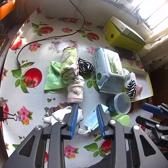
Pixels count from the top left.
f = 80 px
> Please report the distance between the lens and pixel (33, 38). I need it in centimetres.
25.4
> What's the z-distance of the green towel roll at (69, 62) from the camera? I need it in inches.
8.0
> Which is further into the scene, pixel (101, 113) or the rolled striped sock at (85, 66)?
rolled striped sock at (85, 66)
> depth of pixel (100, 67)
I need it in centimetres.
25.8
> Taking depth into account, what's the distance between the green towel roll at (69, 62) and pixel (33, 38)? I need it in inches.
9.4
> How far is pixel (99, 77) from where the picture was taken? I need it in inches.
10.1
